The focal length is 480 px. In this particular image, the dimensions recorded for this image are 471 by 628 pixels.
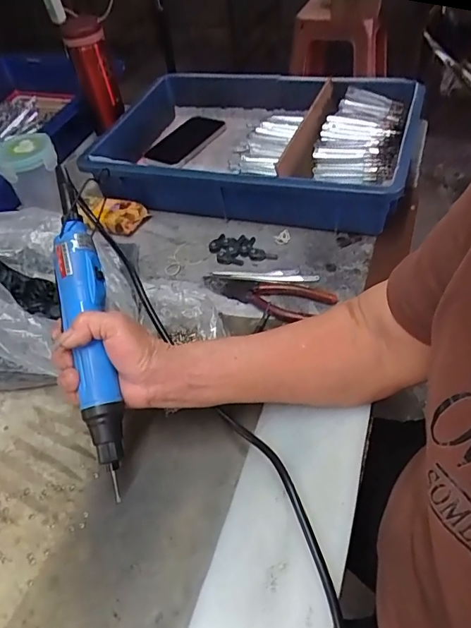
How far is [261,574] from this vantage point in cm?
34.3

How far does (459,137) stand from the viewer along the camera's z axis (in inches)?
59.19

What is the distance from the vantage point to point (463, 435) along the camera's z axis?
28.5 cm

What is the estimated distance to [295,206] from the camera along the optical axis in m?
0.57

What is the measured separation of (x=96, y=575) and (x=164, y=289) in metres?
0.30

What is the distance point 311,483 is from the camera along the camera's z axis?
1.253 feet

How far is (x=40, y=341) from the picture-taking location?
44.5 centimetres

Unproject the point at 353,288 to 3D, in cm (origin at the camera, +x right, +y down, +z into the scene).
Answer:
(12.9, -2.8, 52.1)

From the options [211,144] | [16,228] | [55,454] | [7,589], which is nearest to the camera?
[7,589]

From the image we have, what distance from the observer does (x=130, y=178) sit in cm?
61.0

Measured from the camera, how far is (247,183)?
0.55 m

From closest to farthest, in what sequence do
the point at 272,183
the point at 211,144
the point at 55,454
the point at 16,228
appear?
the point at 55,454, the point at 16,228, the point at 272,183, the point at 211,144

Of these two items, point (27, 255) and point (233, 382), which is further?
point (27, 255)

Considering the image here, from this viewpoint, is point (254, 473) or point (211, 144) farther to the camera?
point (211, 144)

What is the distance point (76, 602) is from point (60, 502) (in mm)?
81

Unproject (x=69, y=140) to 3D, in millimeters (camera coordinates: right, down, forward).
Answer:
(-255, -266, 733)

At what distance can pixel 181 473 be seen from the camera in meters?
0.41

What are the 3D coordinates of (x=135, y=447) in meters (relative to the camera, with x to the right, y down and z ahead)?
(-0.090, 0.121, 0.432)

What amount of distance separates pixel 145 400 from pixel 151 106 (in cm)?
50.4

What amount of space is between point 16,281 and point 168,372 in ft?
0.84

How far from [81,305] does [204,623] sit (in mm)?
253

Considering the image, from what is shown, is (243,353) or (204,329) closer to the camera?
(243,353)

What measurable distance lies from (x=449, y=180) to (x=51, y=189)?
4.028 feet
